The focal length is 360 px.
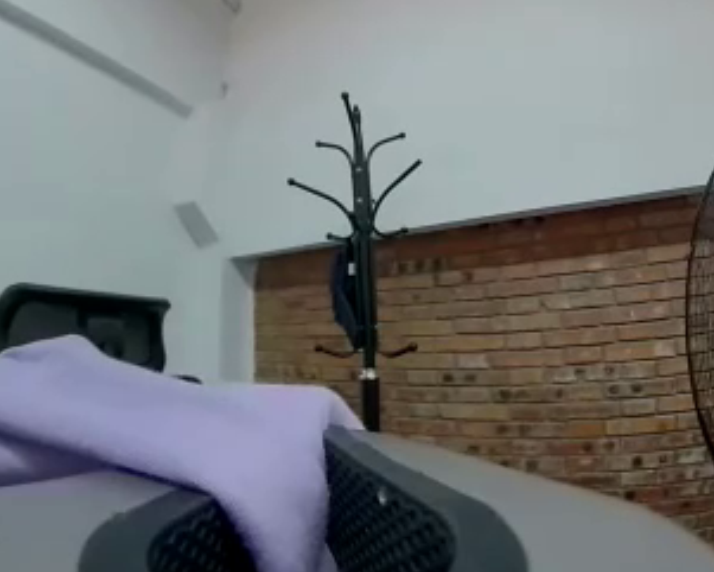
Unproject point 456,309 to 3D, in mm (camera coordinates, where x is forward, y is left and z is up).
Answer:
(1257, -350, -85)

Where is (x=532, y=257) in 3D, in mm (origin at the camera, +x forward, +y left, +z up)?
(1168, -594, 89)

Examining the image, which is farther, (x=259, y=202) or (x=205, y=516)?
(x=259, y=202)

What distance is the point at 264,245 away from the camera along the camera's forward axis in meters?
1.440

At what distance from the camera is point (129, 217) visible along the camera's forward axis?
1.205m

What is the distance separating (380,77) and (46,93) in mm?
1270

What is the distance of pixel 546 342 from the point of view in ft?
3.682

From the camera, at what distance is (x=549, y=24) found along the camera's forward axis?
1.024 m

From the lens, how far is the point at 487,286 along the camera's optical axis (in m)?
1.221

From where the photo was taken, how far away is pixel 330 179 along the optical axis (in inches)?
52.68

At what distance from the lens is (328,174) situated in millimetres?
1342

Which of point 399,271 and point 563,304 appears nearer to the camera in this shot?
point 563,304

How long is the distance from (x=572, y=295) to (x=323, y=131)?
1096 mm

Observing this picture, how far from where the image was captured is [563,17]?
100.1cm

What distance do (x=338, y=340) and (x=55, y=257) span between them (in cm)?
108.2

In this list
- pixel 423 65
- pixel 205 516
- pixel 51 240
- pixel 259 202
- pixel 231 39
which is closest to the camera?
pixel 205 516

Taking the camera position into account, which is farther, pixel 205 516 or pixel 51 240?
pixel 51 240

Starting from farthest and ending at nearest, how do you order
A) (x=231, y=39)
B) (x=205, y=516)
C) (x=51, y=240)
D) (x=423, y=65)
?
1. (x=231, y=39)
2. (x=423, y=65)
3. (x=51, y=240)
4. (x=205, y=516)

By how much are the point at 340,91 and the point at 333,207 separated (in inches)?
20.10

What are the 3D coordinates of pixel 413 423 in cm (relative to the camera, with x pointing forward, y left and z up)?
(127.1, -21.0, -49.7)

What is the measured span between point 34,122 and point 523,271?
1.751 meters

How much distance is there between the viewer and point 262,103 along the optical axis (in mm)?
1529

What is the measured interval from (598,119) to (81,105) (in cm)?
179.9
